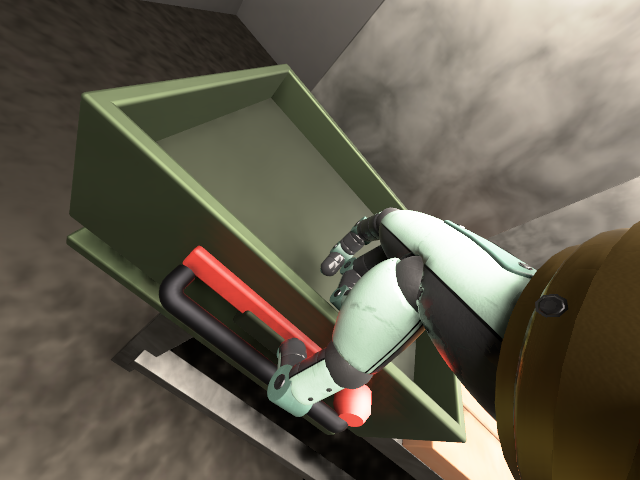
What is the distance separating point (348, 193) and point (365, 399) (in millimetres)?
182

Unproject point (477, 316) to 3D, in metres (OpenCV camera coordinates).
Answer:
(0.034, 0.016, 0.054)

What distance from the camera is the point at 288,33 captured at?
79.86 inches

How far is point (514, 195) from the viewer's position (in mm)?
284

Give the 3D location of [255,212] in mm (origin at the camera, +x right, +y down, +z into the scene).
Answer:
(-43, -18, 166)

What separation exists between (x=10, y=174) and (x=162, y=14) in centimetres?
133.5

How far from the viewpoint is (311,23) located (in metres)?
1.944

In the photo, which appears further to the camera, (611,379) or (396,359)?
(396,359)

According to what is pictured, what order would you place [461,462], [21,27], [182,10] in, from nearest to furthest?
[461,462]
[21,27]
[182,10]

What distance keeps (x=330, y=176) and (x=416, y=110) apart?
11.9 cm

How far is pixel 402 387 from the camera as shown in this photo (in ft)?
0.457

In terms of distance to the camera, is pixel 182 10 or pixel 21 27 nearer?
pixel 21 27

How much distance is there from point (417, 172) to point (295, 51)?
234.1 centimetres

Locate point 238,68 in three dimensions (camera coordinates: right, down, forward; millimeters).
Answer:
(-561, -1181, 1733)

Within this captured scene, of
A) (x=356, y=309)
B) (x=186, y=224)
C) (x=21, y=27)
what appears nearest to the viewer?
(x=356, y=309)

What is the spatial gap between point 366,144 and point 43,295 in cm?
87.4

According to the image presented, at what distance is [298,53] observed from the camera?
6.850 ft

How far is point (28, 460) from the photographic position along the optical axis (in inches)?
20.69

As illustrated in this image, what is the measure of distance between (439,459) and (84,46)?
168.2 centimetres

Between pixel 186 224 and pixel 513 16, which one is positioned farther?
pixel 513 16

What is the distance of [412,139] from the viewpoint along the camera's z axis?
0.930ft

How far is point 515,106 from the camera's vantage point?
23.9cm

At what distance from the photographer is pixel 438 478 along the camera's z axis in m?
0.323
